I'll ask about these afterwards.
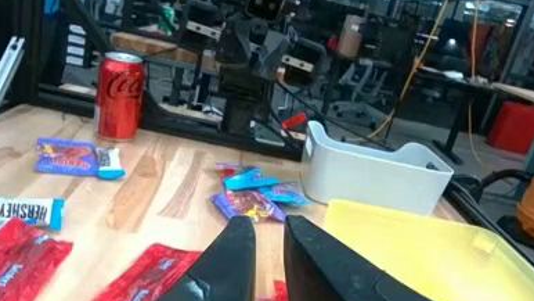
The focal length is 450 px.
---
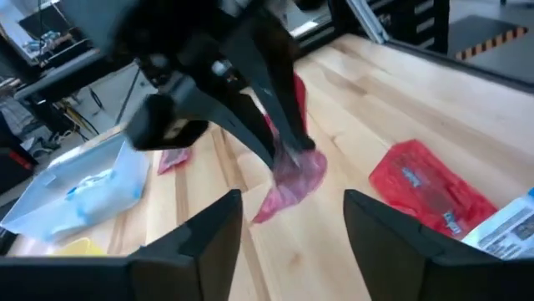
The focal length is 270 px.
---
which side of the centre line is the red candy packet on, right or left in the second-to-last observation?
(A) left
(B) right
(A)

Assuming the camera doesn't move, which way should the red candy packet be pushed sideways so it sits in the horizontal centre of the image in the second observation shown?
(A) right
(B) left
(A)

